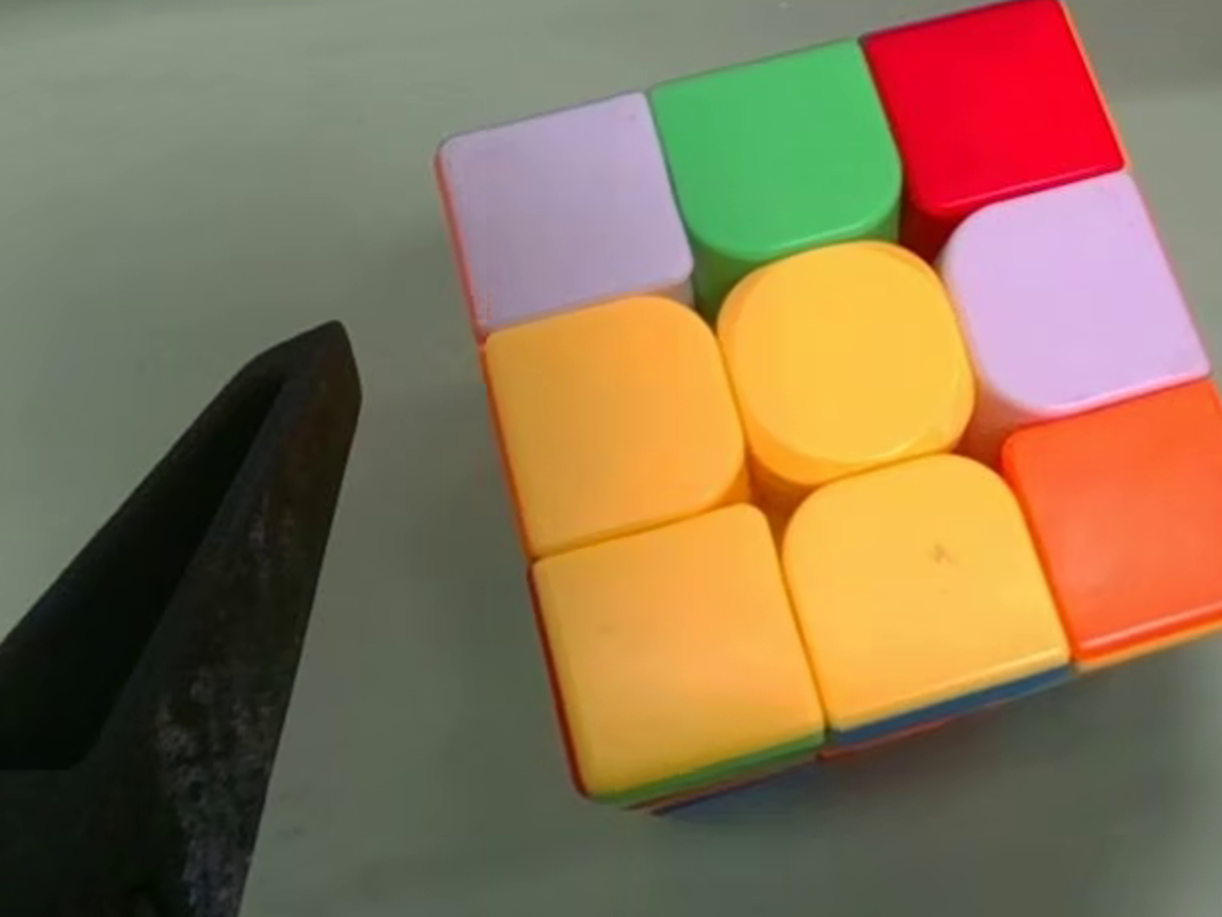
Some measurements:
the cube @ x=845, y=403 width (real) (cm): 1.9
